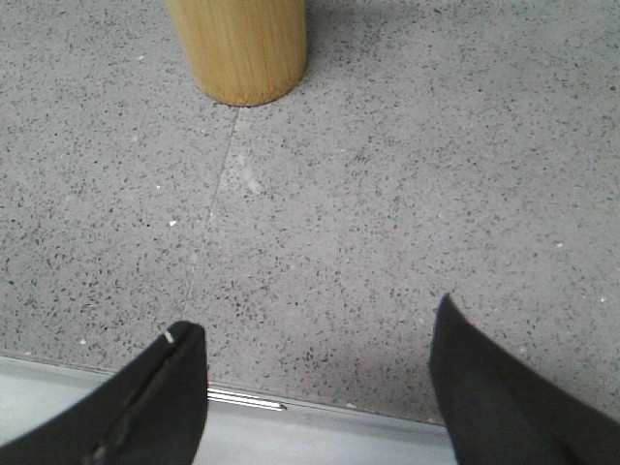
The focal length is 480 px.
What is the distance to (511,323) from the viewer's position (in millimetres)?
250

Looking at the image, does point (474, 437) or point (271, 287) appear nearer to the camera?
point (474, 437)

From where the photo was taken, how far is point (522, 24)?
0.34 metres

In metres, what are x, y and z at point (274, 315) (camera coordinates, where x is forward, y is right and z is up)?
(0.258, -0.017, -0.051)

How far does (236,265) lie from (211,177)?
6.1 centimetres

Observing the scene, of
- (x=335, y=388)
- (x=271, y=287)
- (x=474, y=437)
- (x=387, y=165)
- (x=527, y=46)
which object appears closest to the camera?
(x=474, y=437)

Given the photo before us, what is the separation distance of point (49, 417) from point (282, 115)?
215mm

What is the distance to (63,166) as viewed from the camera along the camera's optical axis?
30.5cm

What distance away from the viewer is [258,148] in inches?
11.94

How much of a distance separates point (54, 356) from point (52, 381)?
0.51 inches

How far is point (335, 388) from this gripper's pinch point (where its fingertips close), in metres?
0.14

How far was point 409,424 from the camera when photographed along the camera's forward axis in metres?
0.23

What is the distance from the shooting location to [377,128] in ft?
1.00

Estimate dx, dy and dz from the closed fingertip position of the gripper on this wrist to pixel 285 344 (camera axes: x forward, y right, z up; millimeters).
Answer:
(134, -14, -33)

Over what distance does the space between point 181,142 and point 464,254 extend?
18.7 cm

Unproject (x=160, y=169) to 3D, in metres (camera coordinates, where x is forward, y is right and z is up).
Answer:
(0.301, -0.092, 0.033)

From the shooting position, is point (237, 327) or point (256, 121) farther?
point (256, 121)

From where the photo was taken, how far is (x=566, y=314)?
0.25 meters

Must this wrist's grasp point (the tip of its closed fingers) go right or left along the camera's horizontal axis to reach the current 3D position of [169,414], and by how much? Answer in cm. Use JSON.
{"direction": "left", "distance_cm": 2.9}

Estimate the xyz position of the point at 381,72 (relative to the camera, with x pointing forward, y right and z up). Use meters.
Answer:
(0.325, 0.050, 0.101)

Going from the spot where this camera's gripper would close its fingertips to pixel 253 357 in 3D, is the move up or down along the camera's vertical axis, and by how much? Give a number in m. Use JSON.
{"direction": "down", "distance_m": 0.039}

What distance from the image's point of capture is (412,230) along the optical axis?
0.901ft

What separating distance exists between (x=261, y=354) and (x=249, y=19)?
17.7 centimetres

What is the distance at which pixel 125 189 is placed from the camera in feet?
0.97

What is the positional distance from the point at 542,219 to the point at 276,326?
0.532 ft

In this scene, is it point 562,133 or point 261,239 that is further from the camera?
point 562,133

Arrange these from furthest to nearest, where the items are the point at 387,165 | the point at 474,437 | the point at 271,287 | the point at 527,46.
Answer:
the point at 527,46 → the point at 387,165 → the point at 271,287 → the point at 474,437
